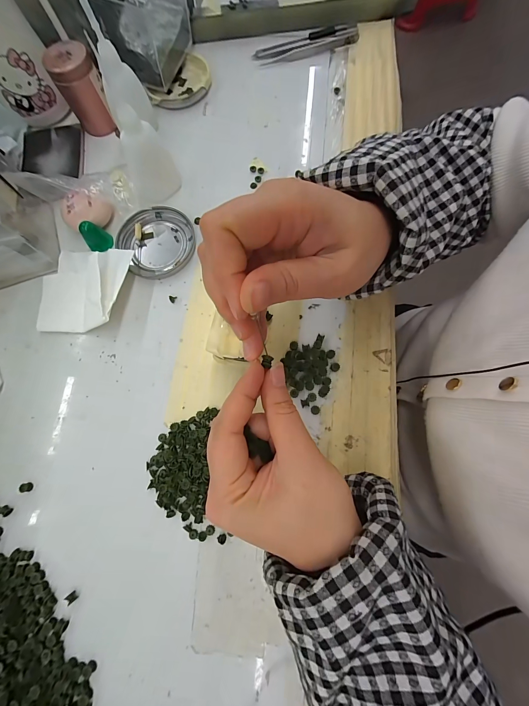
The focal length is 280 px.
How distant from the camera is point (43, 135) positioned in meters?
0.333

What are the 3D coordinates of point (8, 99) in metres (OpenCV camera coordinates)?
(-0.278, -0.275, 0.308)

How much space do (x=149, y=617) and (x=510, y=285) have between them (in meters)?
0.363

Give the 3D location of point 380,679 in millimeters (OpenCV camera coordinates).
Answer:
(56, 159, 138)

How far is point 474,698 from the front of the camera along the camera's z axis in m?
0.141

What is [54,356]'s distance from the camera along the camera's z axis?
271mm

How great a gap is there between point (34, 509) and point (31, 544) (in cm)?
2.6

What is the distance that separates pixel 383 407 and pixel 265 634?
0.634ft

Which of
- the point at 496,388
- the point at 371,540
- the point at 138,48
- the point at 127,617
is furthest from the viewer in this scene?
the point at 138,48

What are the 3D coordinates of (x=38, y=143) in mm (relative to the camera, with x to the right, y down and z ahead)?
(-264, -244, 330)

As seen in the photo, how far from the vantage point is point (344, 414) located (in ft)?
0.804

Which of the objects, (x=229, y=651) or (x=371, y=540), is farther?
(x=229, y=651)

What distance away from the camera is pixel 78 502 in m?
0.237

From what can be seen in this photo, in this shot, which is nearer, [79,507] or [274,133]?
[79,507]

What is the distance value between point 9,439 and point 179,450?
0.158 m

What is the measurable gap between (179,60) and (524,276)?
44.6 cm

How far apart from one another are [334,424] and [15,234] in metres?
0.315

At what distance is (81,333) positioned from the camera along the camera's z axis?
27.4 centimetres

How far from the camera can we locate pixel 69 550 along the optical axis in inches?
9.00

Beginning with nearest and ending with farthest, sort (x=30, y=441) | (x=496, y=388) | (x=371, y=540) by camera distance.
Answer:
(x=371, y=540) → (x=496, y=388) → (x=30, y=441)

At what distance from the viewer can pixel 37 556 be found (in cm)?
22.9

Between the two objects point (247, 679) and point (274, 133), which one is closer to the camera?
point (247, 679)

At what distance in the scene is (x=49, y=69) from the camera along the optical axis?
10.95 inches
